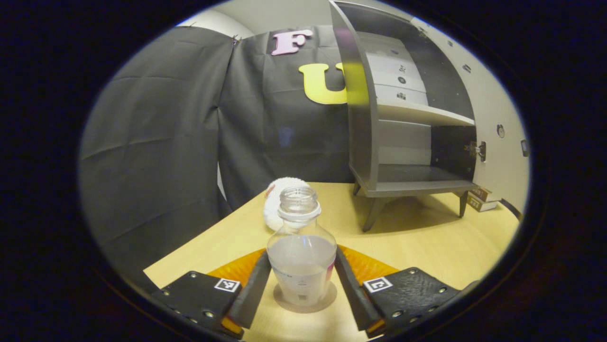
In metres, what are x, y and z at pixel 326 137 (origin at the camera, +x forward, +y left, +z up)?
(0.705, -0.114, 0.190)

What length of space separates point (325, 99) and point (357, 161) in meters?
0.43

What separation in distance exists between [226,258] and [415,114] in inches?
24.04

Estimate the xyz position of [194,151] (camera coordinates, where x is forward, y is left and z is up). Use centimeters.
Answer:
(63.5, 56.3, 12.4)

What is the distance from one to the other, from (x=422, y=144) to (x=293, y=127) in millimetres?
611

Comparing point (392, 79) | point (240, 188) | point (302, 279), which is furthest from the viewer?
point (240, 188)

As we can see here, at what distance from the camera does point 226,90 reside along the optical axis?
0.73m

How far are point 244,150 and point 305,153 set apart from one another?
13.48 inches

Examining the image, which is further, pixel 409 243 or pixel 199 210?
pixel 199 210

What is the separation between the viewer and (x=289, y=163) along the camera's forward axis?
0.77 m

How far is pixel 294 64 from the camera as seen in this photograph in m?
0.66

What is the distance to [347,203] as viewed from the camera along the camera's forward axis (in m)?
0.53

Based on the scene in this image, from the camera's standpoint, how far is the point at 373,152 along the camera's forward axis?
0.901 feet

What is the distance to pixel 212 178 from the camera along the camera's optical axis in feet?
2.44

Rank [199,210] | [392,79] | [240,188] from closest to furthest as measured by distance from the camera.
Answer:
[392,79], [199,210], [240,188]

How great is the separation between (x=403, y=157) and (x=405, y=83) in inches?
15.05

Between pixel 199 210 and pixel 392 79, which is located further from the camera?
pixel 199 210

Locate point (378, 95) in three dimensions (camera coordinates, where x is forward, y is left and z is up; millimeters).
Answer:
(477, -305, 350)

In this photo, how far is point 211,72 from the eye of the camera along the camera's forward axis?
24.52 inches

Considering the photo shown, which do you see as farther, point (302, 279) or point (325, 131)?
point (325, 131)

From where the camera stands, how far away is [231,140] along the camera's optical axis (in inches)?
30.92

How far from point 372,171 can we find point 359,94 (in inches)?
9.13

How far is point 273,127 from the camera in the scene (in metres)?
0.74
